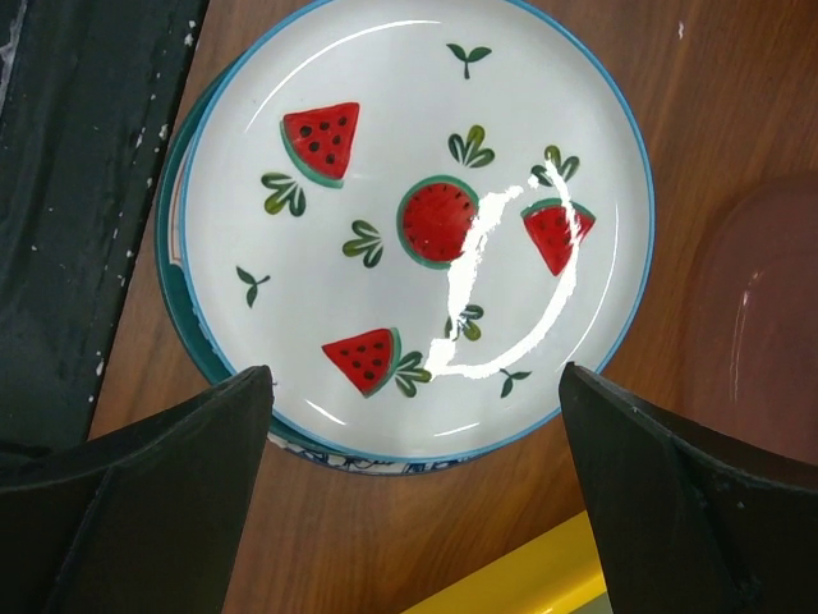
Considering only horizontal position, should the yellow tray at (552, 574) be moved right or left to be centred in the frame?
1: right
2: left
2
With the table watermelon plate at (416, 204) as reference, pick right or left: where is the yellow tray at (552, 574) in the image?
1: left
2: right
2
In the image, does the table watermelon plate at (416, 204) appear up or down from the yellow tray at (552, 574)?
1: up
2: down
1
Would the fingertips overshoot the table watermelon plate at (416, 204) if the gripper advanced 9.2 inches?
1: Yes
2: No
1
